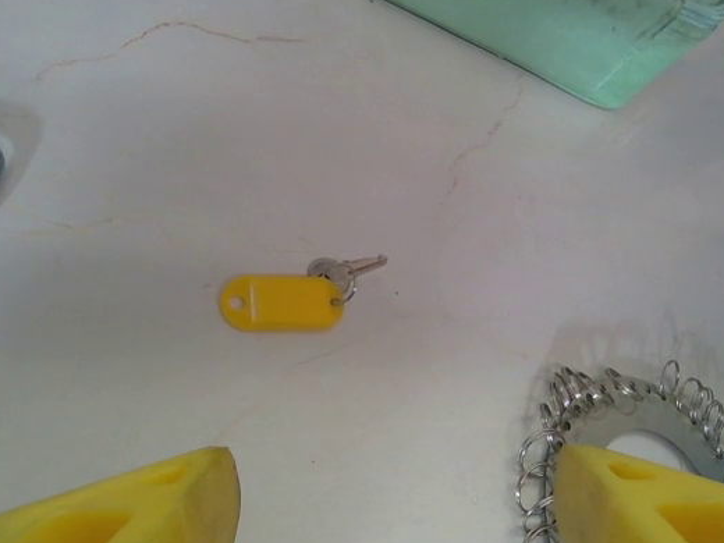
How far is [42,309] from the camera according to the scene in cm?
18.2

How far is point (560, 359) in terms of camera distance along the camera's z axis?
26.8 cm

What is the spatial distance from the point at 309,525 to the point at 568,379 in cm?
14.6

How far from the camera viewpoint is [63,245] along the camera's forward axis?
0.193 m

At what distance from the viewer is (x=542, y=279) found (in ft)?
0.938

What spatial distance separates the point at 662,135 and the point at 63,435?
427mm

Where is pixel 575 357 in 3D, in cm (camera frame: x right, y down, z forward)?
(10.9, 4.4, 27.3)

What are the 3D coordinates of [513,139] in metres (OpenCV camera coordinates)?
(0.091, -0.079, 0.324)

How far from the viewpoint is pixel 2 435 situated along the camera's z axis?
0.164m

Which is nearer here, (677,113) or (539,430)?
(539,430)

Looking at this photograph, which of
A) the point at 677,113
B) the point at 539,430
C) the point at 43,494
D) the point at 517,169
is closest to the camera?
the point at 43,494

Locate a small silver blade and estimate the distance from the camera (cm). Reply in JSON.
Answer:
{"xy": [355, 269], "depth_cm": 23.9}

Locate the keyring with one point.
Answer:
(638, 408)

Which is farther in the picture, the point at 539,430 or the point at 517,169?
the point at 517,169

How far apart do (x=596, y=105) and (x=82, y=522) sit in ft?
1.292

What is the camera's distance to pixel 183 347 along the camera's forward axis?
0.642 feet

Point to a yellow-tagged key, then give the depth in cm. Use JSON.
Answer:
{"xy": [283, 302], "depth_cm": 21.3}

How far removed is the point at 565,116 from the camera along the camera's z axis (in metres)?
0.360

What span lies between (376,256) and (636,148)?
0.815 ft

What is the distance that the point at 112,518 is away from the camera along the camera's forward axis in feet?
0.244
